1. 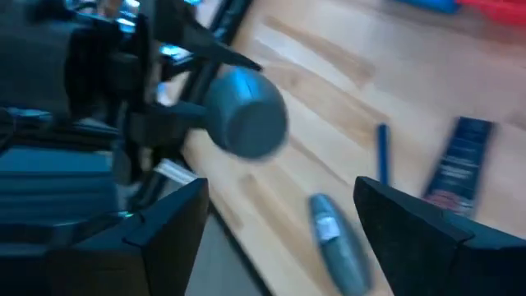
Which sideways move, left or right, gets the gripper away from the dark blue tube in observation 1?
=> Left.
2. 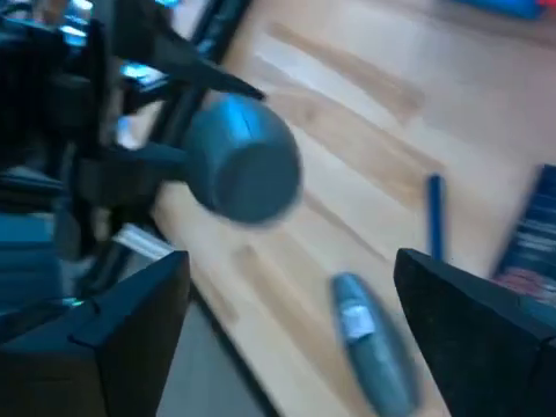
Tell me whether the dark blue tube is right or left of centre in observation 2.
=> Right.
